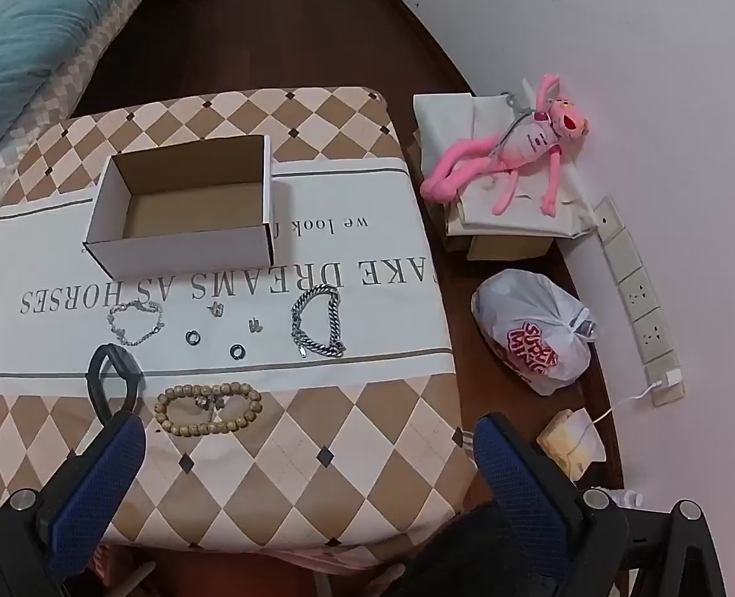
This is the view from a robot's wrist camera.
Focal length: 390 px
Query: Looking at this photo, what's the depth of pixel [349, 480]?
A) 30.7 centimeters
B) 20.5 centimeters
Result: A)
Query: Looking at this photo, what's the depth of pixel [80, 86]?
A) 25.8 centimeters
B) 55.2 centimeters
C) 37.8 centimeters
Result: B)
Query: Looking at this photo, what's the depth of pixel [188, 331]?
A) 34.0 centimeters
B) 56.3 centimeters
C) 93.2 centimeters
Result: A)
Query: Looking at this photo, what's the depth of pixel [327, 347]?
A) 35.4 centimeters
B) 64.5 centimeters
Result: A)
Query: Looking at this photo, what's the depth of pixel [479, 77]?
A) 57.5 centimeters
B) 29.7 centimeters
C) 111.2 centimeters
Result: C)
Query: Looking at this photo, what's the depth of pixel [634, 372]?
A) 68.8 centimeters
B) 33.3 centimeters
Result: A)
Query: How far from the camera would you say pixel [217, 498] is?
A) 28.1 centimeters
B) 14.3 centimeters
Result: A)
